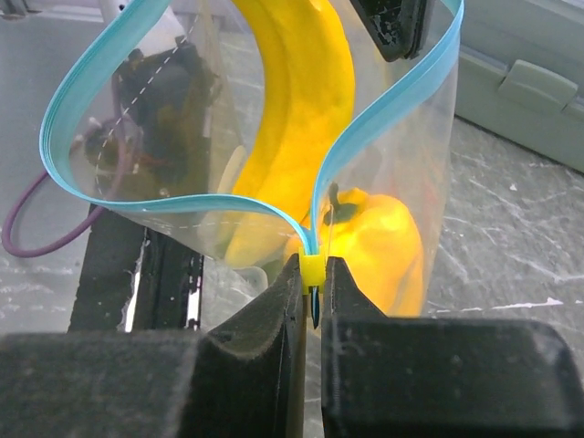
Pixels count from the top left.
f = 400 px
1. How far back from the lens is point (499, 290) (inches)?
Estimated at 18.1 in.
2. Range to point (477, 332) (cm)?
The camera is 3.2 cm from point (477, 332).
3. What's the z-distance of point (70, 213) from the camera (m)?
Looks like 0.465 m.
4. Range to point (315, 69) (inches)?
Roughly 7.8 in from the viewpoint.
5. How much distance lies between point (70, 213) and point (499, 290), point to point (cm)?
approx 50.6 cm
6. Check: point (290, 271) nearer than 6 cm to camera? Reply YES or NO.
NO
